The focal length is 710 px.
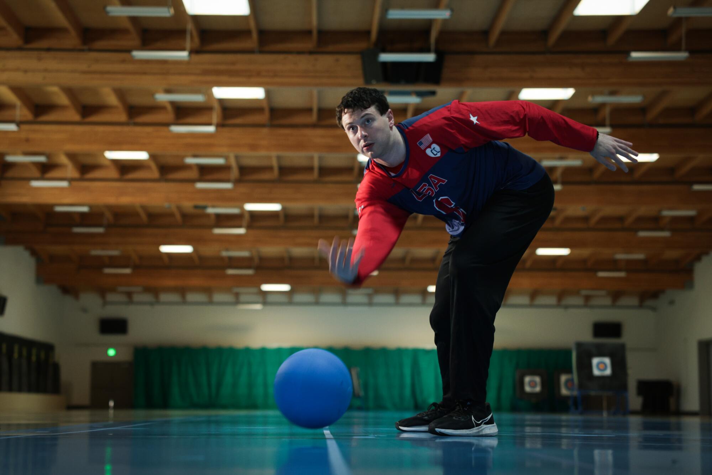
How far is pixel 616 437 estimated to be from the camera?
3.42 metres

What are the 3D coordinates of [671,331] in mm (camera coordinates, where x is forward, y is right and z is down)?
(25438, 11275, 3374)

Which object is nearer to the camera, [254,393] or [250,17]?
[250,17]

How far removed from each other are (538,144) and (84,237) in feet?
43.9

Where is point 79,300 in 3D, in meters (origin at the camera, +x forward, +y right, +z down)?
(26.56, -10.32, 2.37)

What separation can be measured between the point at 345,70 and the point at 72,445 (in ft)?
28.8

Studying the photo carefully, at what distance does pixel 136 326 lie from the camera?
86.8 feet

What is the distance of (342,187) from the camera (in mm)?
16125

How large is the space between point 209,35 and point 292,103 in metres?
2.71

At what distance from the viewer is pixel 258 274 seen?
2355 centimetres

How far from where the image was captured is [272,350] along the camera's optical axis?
2602 cm

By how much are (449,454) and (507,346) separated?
2527 cm

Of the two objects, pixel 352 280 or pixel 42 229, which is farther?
pixel 42 229

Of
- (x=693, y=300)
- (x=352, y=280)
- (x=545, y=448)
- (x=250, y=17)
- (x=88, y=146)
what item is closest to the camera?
(x=545, y=448)

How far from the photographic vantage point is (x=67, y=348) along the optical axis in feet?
85.4

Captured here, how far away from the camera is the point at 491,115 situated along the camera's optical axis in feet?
10.2

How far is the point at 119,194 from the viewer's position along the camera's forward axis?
52.3 feet

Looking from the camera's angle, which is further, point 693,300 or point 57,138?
point 693,300

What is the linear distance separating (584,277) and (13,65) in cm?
1873

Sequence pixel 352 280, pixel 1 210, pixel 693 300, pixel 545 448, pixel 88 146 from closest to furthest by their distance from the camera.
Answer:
pixel 545 448 < pixel 352 280 < pixel 88 146 < pixel 1 210 < pixel 693 300

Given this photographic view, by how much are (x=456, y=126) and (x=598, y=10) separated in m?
7.50

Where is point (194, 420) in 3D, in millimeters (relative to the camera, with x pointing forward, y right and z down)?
(6805, -1541, 1747)

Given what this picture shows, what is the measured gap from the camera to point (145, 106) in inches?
520
